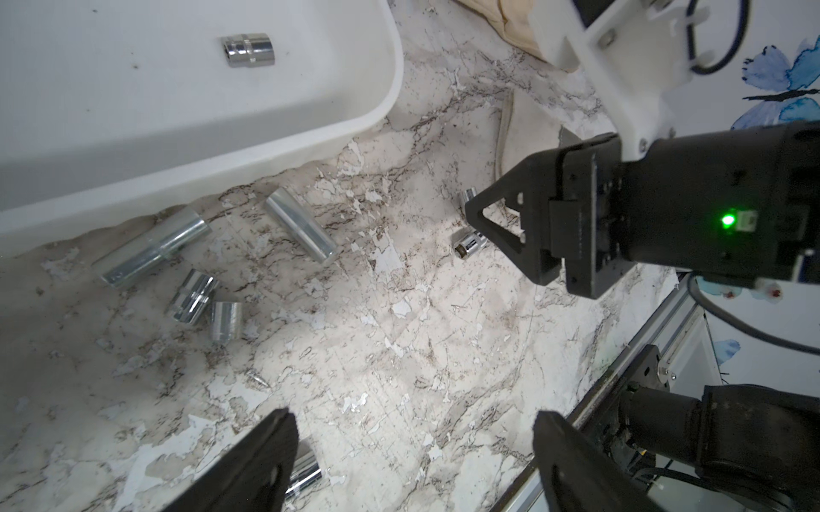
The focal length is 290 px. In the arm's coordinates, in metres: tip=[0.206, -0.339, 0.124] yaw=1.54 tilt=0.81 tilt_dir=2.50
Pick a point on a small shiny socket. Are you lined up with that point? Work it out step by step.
Small shiny socket: pixel (192, 299)
Where the gripper would land, going straight down: (326, 369)
Offset right in the image: about -0.074 m
Offset up in the image: about 0.041 m
Image right, in the arm's axes = (cos(yaw), sin(yaw)) = (cos(1.54), sin(1.54)) = (0.031, 1.000)
Image up, in the arm's axes = (-sin(yaw), cos(yaw)) = (-1.000, 0.031)
Move = offset right * image right + offset up * image up = -0.074 * (0.031, 1.000) + 0.041 * (-1.000, 0.031) = (-0.043, -0.073) m
Goal = tip + move = (0.206, -0.339) + (-0.043, -0.073) = (0.163, -0.412) m
Length of the move = sqrt((-0.043)^2 + (-0.073)^2) = 0.085 m
Lined up (within 0.02 m)? 0.085 >= 0.02, so no
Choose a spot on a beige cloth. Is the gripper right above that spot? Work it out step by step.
Beige cloth: pixel (513, 34)
Where the gripper would land, going straight down: (326, 369)
Offset right in the image: about 0.180 m
Offset up in the image: about 0.315 m
Image right, in the arm's axes = (cos(yaw), sin(yaw)) = (cos(1.54), sin(1.54)) = (0.031, 1.000)
Image up, in the arm's axes = (-sin(yaw), cos(yaw)) = (-1.000, 0.031)
Move = offset right * image right + offset up * image up = 0.180 * (0.031, 1.000) + 0.315 * (-1.000, 0.031) = (-0.309, 0.190) m
Goal = tip + move = (0.206, -0.339) + (-0.309, 0.190) = (-0.103, -0.149) m
Length of the move = sqrt((-0.309)^2 + 0.190^2) = 0.363 m
Lined up (within 0.02 m)? 0.363 >= 0.02, so no
